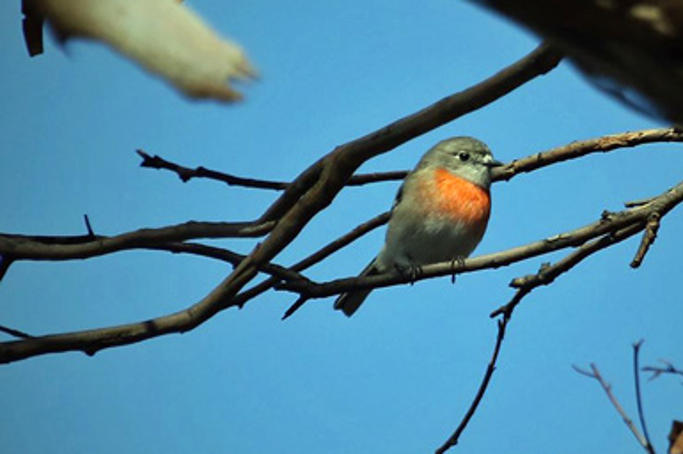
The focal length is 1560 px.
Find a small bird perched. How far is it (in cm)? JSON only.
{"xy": [435, 211], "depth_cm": 80.4}
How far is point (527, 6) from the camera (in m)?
0.275
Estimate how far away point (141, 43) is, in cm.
26.6
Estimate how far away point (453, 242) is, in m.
0.809
